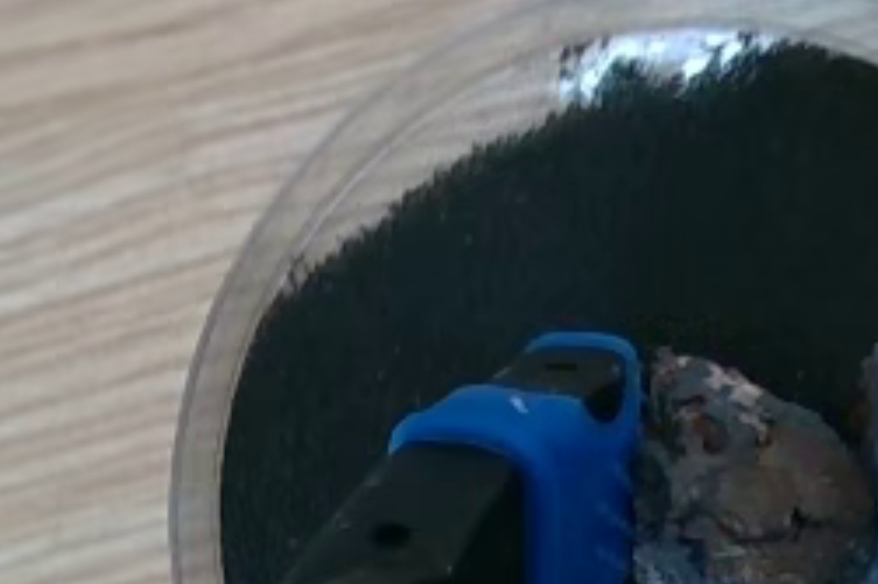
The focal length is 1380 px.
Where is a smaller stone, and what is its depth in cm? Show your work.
Position in the image: (750, 554)
Edge pixels: (639, 530), (873, 540)
Apparent span = √((873 - 639)² + (540 - 530)²) = 234 px
Physical span ≈ 2.5 cm
Depth = focal length · physical span / apparent span = 1380 · 2.5 / 234 = 14.7 cm
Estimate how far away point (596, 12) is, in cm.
12.7
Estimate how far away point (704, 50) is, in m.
0.128
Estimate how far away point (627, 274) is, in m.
0.125
